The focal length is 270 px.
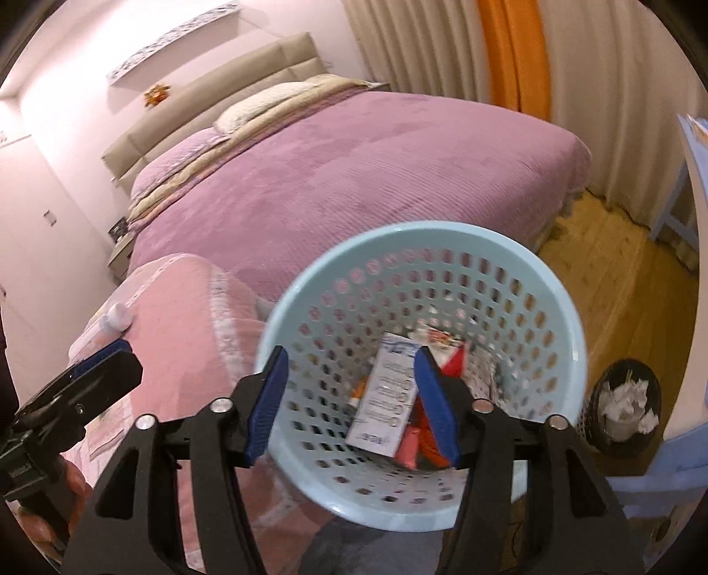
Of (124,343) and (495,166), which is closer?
(124,343)

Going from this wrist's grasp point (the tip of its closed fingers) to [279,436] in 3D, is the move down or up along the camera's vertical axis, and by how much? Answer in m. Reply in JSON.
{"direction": "down", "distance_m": 0.074}

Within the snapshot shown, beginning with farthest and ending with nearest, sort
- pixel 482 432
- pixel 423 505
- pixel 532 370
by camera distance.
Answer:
pixel 532 370 > pixel 423 505 > pixel 482 432

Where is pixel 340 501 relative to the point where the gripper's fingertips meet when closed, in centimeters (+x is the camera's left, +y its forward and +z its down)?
(0.9, 0.1, 9.5)

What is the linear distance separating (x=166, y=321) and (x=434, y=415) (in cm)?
31.1

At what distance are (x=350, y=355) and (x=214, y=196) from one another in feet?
3.25

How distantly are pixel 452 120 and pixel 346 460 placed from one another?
103.2cm

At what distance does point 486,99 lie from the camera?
1237 mm

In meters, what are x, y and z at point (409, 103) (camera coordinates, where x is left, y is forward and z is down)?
(-0.261, 1.035, -0.855)

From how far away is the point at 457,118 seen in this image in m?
0.81

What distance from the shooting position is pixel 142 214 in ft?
3.85

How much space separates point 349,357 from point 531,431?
28.6cm

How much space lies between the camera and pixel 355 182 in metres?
0.68

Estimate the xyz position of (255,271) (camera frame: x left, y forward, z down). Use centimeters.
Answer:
(22.1, 58.3, -3.8)

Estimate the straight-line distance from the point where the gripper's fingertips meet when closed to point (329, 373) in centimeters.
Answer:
19.2

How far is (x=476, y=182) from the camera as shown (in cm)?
55.3

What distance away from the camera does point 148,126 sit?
127.9 cm

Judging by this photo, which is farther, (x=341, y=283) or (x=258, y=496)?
(x=341, y=283)

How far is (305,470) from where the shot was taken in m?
0.16

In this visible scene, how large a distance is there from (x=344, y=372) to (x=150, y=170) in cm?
171.3

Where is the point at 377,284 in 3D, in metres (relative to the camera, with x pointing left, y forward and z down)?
(-0.027, 0.308, -0.004)

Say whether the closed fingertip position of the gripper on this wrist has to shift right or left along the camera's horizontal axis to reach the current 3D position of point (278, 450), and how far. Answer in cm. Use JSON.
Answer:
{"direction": "left", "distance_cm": 5.5}

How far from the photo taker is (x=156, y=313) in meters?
0.28

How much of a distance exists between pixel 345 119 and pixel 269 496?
1342 mm

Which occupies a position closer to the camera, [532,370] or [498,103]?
[532,370]

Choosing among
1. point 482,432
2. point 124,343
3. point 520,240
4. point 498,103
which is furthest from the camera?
point 498,103

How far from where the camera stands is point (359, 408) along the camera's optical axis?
0.912 feet
